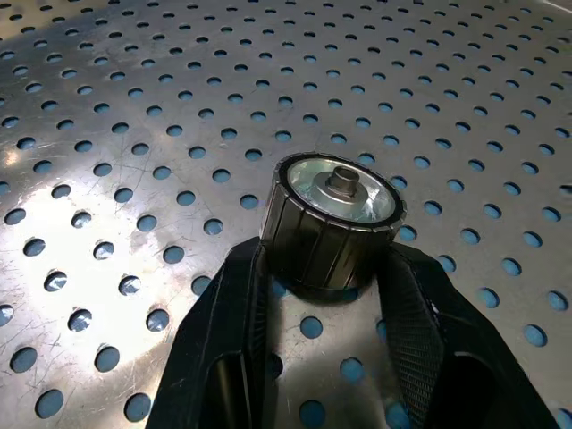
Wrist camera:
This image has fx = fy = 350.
hey which is further back, the surface at x=257, y=98 or the surface at x=195, y=20
Format: JSON
Answer: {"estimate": "surface at x=195, y=20"}
Which of the surface at x=242, y=314 or the surface at x=536, y=364 is the shorter distance from the camera? Format: JSON
Answer: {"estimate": "surface at x=242, y=314"}
At what distance from the camera does the surface at x=164, y=36 appear (cm)? Format: JSON
Answer: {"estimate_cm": 17.8}
